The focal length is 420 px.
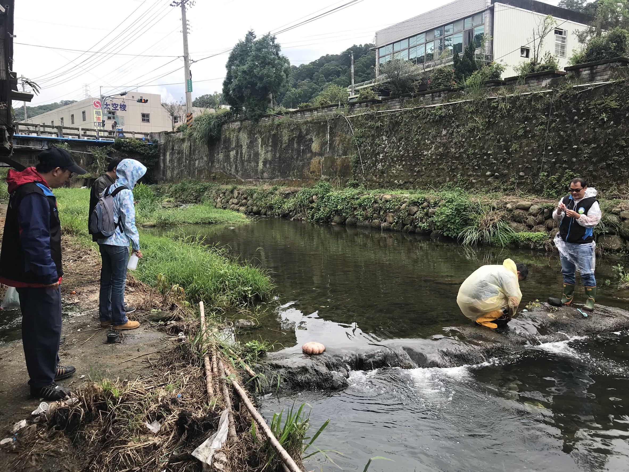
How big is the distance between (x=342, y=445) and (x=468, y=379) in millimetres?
1600

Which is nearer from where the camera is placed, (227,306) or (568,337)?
(568,337)

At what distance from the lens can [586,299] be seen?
19.5ft

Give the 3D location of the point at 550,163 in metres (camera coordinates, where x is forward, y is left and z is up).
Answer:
(11.16, -6.35, 1.96)

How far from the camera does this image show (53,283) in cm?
284

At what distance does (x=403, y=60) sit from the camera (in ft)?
66.6

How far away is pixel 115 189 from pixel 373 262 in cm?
592

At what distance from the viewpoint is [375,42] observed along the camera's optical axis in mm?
29078

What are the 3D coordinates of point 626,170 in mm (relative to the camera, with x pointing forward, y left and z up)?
(9734, -7324, 1545)

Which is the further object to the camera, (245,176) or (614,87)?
(245,176)

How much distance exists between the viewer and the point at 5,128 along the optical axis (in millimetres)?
5750

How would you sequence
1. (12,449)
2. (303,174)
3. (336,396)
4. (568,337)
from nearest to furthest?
(12,449)
(336,396)
(568,337)
(303,174)

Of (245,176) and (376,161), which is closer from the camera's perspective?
(376,161)

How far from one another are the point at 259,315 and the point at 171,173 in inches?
996

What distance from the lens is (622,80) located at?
9844mm

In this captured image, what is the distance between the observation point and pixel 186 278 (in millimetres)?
6125

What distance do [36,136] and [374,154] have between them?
20.4 m

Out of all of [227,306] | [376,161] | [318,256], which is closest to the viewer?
[227,306]

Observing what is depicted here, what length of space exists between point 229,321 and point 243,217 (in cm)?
1207

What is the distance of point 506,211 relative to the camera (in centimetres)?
1072

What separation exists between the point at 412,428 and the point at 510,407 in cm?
93

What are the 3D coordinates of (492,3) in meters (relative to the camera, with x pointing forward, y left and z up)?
(20.86, -8.93, 11.71)

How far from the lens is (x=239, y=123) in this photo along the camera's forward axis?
23.8 meters
